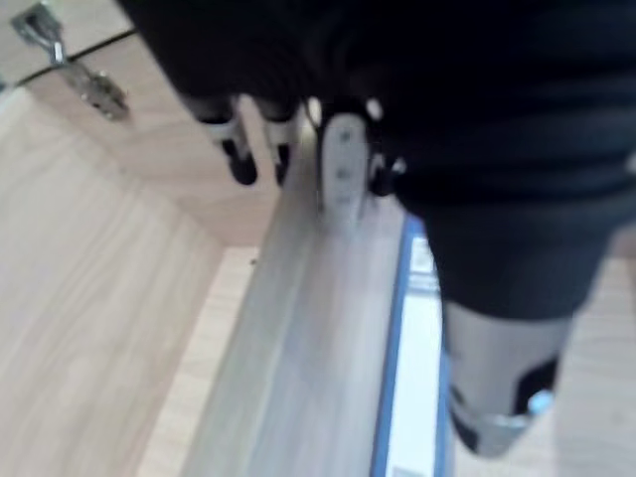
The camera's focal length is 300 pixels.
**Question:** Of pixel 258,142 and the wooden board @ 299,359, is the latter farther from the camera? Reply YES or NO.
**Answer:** NO

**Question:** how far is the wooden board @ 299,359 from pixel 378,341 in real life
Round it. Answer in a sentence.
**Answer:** Pixel 378,341 and the wooden board @ 299,359 are 3 inches apart.

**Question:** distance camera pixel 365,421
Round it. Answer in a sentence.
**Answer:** Looking through the camera, pixel 365,421 is about 6 inches away.

